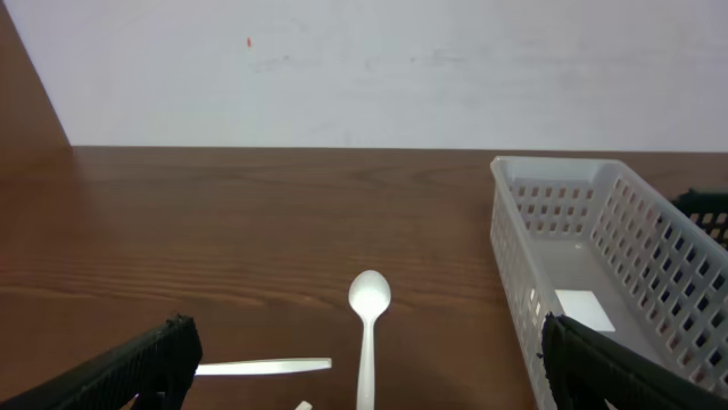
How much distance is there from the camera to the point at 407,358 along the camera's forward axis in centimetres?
27.9

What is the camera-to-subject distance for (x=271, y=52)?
21.05 inches

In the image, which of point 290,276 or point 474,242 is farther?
point 474,242

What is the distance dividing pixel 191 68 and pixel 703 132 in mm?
793

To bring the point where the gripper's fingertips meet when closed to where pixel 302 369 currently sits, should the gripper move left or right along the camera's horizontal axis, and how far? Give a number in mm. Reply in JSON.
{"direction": "left", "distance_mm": 47}

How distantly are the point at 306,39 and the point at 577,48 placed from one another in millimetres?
377

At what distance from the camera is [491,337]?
0.295 meters

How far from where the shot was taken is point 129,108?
59.7 centimetres

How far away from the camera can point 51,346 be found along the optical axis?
28.9 centimetres

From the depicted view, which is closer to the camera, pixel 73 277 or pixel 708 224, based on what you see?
pixel 708 224

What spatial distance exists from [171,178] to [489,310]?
46.4 cm

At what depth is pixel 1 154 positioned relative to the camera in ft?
1.743

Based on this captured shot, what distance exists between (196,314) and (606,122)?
2.010 feet

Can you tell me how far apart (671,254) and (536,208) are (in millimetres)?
126

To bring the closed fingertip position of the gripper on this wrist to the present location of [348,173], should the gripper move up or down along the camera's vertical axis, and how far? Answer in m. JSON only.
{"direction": "up", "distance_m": 0.080}

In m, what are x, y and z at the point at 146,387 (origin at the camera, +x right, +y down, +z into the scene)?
(-0.046, 0.038, 0.076)

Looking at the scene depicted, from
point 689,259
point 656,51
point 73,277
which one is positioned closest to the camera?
point 689,259

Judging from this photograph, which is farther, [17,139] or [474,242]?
[17,139]

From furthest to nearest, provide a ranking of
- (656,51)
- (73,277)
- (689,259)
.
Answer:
1. (656,51)
2. (73,277)
3. (689,259)

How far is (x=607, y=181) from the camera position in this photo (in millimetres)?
354

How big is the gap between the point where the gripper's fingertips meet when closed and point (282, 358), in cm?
21.1

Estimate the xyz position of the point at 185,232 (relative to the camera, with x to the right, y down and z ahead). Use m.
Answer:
(-0.207, 0.031, 0.420)

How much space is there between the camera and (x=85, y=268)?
0.367 metres

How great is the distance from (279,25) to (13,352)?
45.7cm

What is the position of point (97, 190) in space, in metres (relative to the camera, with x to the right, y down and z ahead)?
(-0.373, -0.020, 0.505)

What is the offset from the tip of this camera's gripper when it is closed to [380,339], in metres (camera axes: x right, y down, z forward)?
(0.011, 0.073, 0.198)

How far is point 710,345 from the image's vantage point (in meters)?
0.238
